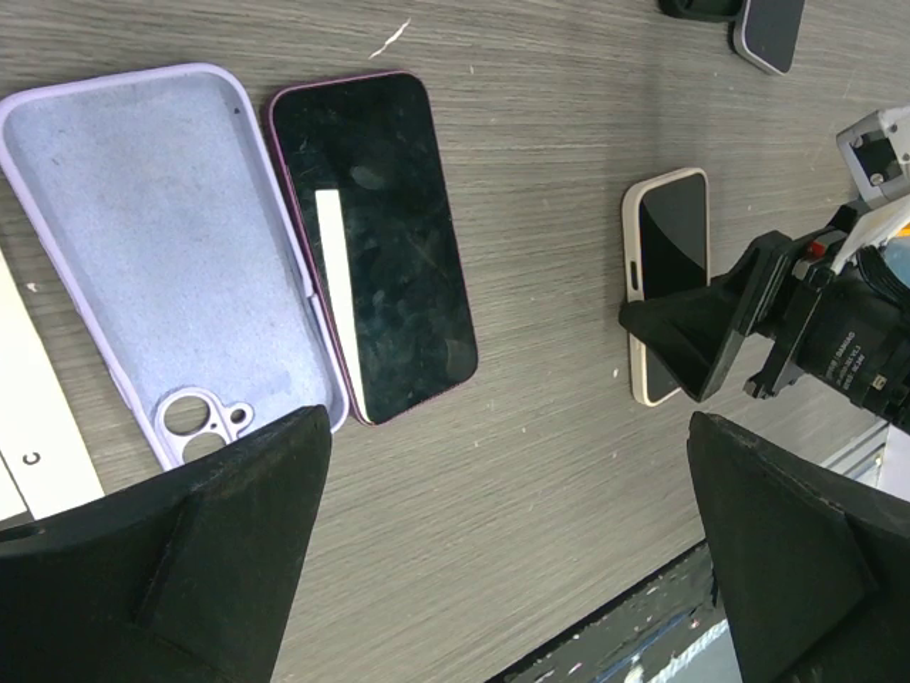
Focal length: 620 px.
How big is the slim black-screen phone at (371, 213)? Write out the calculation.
True size: about 14.4 cm
Opposite edges: (341, 82), (415, 405)
Size in pixels = sqrt((415 - 341)^2 + (405 - 82)^2) = 331 px
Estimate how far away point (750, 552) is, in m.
0.11
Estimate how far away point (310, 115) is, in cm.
23.4
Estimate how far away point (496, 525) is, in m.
0.37
